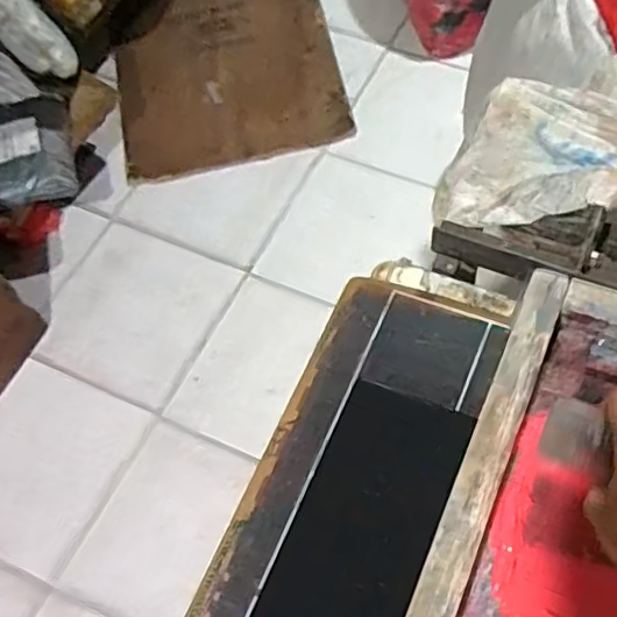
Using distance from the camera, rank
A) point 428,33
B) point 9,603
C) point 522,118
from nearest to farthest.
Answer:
point 522,118, point 9,603, point 428,33

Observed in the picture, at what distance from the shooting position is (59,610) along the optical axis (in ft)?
4.336

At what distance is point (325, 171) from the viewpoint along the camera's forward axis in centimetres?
172.2

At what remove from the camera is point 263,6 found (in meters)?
2.101

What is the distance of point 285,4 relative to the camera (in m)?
2.093

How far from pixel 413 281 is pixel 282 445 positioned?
8.28 inches

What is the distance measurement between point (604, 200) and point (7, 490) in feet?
4.522

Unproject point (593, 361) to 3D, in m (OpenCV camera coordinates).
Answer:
(0.265, 0.050, 0.581)

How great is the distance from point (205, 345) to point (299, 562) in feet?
3.359

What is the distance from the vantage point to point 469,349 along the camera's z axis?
0.610m

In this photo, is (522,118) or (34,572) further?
(34,572)

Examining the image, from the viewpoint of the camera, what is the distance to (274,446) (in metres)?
0.595

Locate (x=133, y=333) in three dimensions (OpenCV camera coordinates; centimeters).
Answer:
(-39.9, 7.2, 162.4)

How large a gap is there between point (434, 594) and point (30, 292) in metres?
1.518

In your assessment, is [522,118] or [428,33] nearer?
[522,118]

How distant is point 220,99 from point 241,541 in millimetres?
1585

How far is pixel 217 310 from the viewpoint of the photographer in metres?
1.557

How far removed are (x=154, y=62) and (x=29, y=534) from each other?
1302 millimetres

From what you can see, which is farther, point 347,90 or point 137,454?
point 347,90

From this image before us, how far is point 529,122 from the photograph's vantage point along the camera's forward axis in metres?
0.695

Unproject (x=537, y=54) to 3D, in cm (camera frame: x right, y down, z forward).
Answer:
(36.8, -39.5, 107.2)

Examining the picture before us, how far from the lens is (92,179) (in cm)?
184.3

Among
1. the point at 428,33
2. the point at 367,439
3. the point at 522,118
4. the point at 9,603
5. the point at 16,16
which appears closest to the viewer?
the point at 367,439
